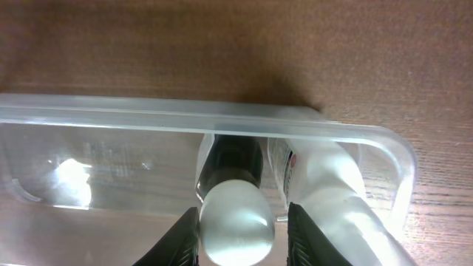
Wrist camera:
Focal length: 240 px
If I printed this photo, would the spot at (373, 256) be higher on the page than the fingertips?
No
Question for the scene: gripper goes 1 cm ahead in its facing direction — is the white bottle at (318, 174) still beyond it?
Yes
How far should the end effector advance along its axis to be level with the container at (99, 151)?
About 12.1 cm
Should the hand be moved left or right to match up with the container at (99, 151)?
Left
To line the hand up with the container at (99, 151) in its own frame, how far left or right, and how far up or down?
Left by 12.6 cm, then down by 3.7 cm
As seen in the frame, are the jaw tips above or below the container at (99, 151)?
Below
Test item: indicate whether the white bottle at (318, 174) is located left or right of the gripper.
Right
